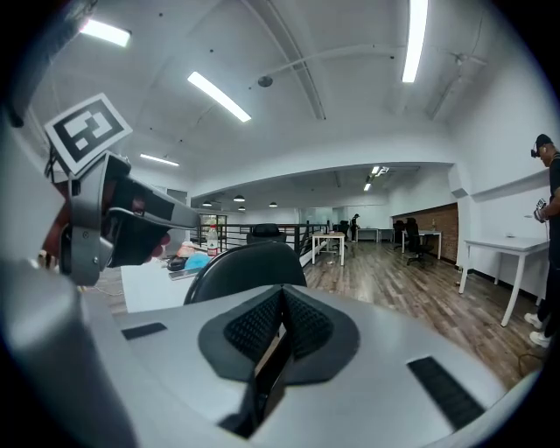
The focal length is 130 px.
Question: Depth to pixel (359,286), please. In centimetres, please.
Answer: 184.2 centimetres from the camera.

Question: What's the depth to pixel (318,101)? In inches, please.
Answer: 82.3 inches from the camera.

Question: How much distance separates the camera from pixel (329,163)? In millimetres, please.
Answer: Somewhere near 2606 millimetres.

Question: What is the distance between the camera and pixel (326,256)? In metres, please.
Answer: It's about 3.970 metres away.

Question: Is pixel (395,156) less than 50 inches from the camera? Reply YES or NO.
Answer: NO

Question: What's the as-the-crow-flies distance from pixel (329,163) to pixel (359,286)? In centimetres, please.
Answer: Straight line: 242.9 centimetres.

